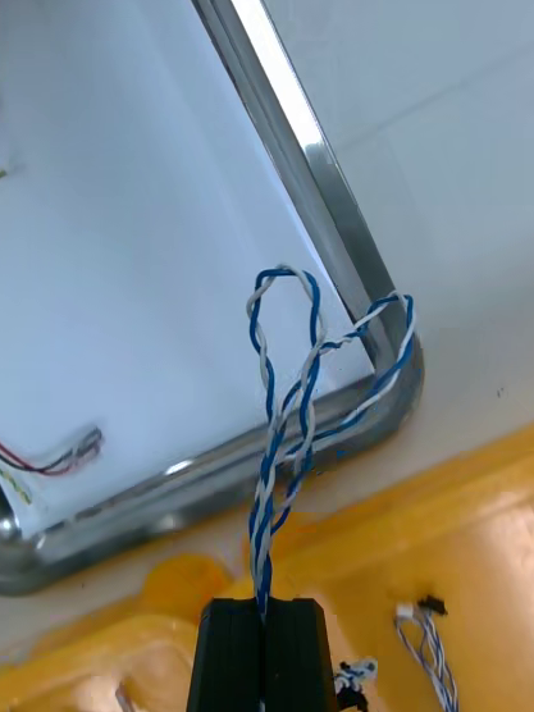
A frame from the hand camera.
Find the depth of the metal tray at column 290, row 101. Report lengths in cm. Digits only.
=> 20.9
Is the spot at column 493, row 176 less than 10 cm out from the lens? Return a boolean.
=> False
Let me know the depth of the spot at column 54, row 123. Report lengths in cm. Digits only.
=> 24.8
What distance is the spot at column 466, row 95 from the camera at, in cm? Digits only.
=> 23.4
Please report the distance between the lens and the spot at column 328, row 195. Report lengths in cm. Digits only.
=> 21.2
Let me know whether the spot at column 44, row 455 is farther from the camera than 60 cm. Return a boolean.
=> False
